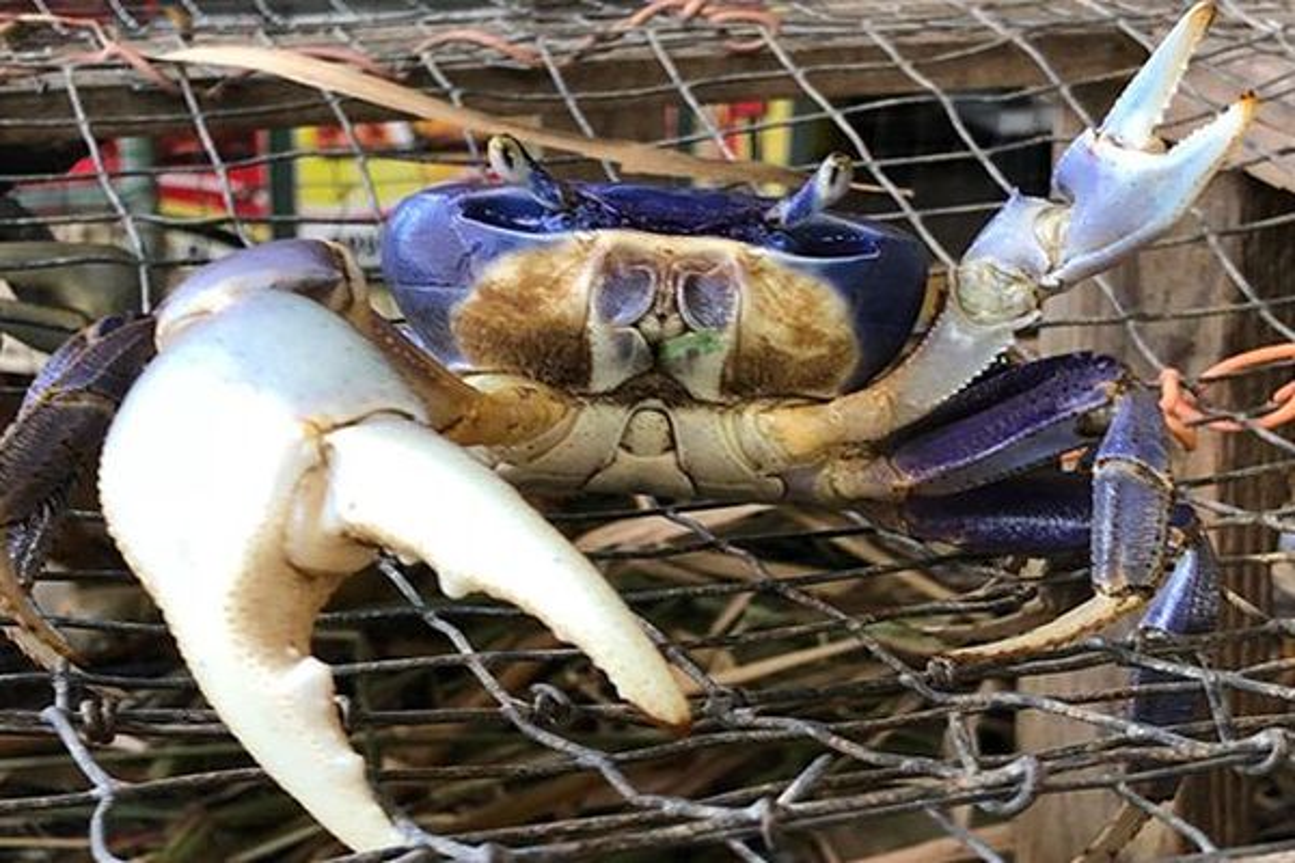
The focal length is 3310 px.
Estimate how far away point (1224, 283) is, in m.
0.78
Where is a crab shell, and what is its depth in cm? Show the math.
Location: (646, 270)
Edge pixels: (383, 266), (918, 309)
Span in pixels = sqrt((918 - 383)**2 + (309 - 266)**2) = 537 px
Physical span ~ 9.8 cm
Depth = focal length * physical span / span in pixels = 3310 * 9.8 / 537 = 60.4 cm
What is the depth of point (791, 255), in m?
0.60
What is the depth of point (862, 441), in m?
0.62
